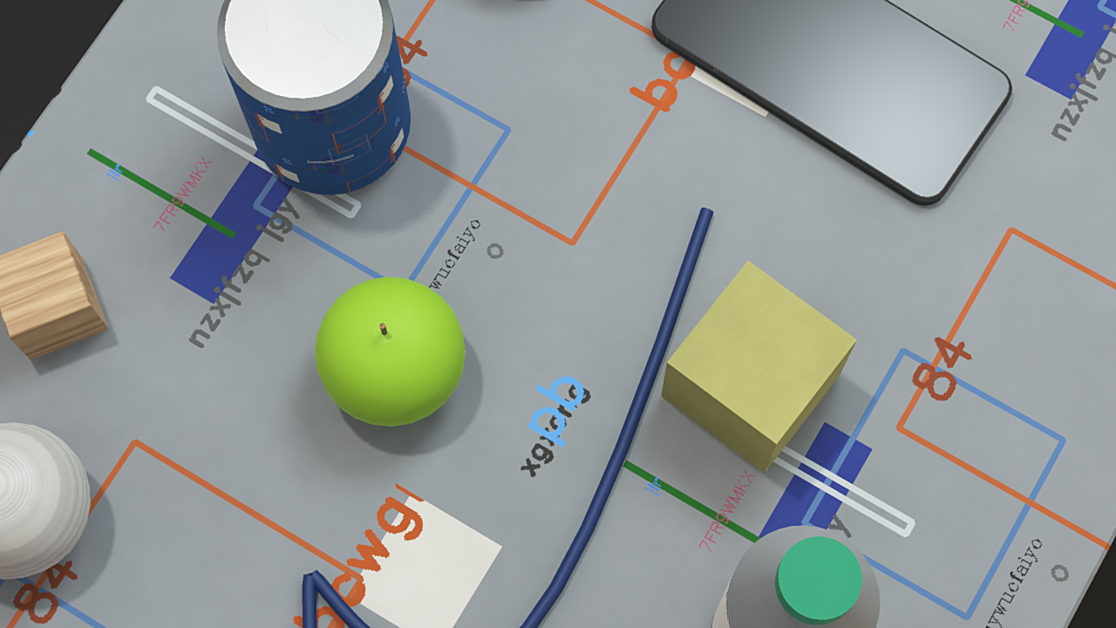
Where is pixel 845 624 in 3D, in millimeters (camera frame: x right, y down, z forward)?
(106, 114, 760)

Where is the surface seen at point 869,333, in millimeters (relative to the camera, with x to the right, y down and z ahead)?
(142, 9, 937)

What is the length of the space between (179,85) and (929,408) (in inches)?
14.96

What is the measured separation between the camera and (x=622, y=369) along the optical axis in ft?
3.061

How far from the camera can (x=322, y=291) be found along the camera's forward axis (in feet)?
3.099

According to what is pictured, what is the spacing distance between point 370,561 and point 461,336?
108 mm

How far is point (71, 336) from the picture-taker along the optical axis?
0.928 m

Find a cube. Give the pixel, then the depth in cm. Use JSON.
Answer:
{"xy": [756, 366], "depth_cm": 87.3}

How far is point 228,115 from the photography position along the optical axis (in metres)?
0.970

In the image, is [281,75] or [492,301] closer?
[281,75]

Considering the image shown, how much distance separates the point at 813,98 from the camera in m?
0.962

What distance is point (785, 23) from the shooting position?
0.973 metres

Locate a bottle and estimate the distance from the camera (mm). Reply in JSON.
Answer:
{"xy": [800, 583], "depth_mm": 737}

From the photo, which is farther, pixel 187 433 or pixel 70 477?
pixel 187 433

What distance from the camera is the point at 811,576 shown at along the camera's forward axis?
2.422 feet

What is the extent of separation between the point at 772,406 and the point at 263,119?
248 mm

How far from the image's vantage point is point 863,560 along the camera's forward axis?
787mm

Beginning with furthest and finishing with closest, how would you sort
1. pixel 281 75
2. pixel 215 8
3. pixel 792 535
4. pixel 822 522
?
pixel 215 8 > pixel 822 522 > pixel 281 75 > pixel 792 535

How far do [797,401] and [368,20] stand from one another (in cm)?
24.1
